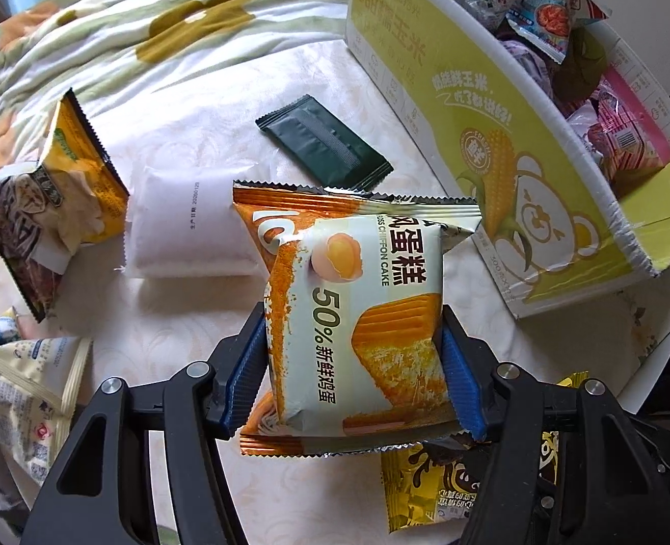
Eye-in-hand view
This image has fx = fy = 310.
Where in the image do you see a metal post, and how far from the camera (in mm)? I don't see any metal post in this image.
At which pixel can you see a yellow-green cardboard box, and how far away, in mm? (508, 138), 132 mm
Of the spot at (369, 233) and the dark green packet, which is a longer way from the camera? the dark green packet
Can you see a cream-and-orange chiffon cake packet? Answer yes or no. yes
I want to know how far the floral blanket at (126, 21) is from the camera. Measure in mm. approx. 425 mm
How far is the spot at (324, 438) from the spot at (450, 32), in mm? approx. 207 mm
